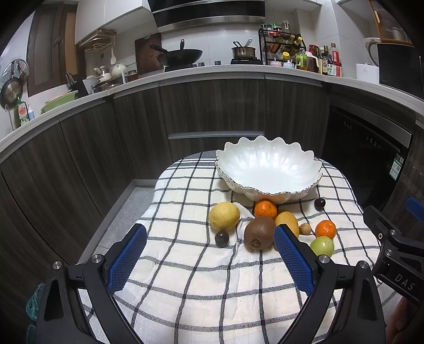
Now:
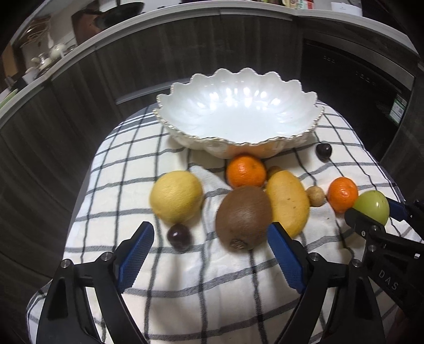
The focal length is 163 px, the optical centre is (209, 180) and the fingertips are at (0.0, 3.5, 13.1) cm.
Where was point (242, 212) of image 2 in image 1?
[260, 226]
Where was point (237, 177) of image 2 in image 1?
[260, 211]
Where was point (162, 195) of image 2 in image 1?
[219, 212]
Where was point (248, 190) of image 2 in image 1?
[265, 217]
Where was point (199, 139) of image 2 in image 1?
[242, 187]
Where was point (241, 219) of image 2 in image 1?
[259, 229]
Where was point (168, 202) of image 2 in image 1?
[222, 216]
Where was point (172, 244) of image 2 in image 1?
[216, 241]
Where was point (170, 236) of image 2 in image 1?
[217, 236]
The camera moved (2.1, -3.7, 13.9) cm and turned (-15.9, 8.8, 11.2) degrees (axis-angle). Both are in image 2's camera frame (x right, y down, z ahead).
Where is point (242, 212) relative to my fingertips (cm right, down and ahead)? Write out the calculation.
Same point in image 1: (260, 226)
Lens distortion: too large to triangulate
Depth ≈ 13.4 cm
Right of the camera = (x - centre x) · depth / focal length = (242 - 209) · 13.4 / 163 = 2.7 cm
Down from the camera = (y - centre y) · depth / focal length = (212 - 180) · 13.4 / 163 = 2.6 cm
From the fingertips = (right, down, depth) - fingertips = (2.7, 2.6, 13.4) - (0.0, 3.5, 13.1) = (2.7, -0.9, 0.3) cm
Between the fingers? maybe
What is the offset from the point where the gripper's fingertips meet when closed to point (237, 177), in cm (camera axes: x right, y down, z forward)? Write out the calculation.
Same point in image 1: (260, 211)
Lens distortion: too large to triangulate
Depth ≈ 17.7 cm
Right of the camera = (x - centre x) · depth / focal length = (237 - 209) · 17.7 / 163 = 3.0 cm
Down from the camera = (y - centre y) · depth / focal length = (177 - 180) · 17.7 / 163 = -0.3 cm
From the fingertips = (right, down, depth) - fingertips = (3.0, -0.3, 17.7) - (0.0, 3.5, 13.1) = (3.0, -3.8, 4.6) cm
Between the fingers? no
